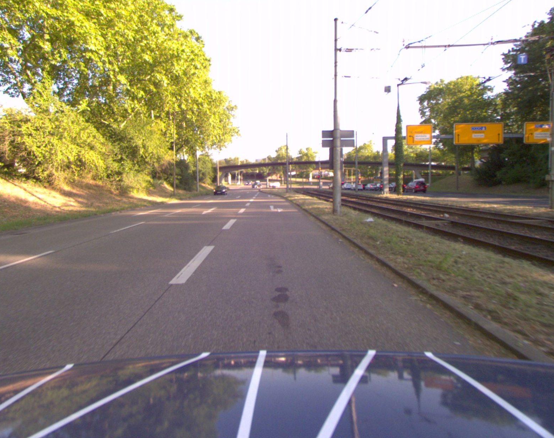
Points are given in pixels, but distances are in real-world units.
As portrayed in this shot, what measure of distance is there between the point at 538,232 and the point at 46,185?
25.3m

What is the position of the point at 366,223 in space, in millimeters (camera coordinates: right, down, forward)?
(3045, 99, 11369)

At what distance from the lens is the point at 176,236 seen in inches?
413

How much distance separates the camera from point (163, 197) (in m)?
33.8

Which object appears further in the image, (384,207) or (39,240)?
(384,207)

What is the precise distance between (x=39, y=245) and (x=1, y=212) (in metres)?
7.67

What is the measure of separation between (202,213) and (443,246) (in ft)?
45.3

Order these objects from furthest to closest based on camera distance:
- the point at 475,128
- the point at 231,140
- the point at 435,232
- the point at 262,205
the point at 231,140, the point at 475,128, the point at 262,205, the point at 435,232

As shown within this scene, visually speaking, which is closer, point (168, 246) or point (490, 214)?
point (168, 246)

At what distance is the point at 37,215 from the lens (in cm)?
1542

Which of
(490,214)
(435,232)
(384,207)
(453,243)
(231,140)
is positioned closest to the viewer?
(453,243)

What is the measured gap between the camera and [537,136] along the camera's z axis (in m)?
31.0

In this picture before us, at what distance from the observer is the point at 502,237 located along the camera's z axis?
9.14 m

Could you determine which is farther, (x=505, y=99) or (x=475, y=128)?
(x=505, y=99)

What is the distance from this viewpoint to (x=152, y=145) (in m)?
29.1

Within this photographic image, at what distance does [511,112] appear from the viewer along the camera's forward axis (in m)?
47.3

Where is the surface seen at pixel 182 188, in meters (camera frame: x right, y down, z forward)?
(-14.30, -4.65, 47.18)

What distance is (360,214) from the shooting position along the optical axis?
1456 cm

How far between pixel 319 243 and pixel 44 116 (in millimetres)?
20130

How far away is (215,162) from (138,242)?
66.1 m

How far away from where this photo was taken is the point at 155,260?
731 cm

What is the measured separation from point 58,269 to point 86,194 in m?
19.1

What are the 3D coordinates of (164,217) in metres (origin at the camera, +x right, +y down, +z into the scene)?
(-6.01, -0.13, 16.76)
